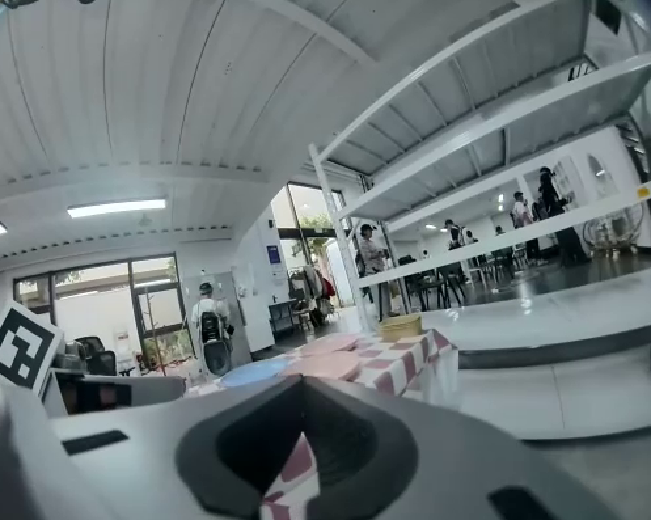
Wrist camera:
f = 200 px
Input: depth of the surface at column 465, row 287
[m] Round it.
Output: It's 3.78 metres away.
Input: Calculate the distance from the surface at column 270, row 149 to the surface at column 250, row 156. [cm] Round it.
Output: 26 centimetres or so.
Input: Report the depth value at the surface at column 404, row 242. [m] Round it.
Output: 7.55 metres, roughly.
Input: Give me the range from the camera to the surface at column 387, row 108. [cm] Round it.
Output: Approximately 96 centimetres.
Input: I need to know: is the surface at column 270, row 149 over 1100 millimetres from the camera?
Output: Yep.
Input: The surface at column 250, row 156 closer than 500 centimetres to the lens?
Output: Yep.
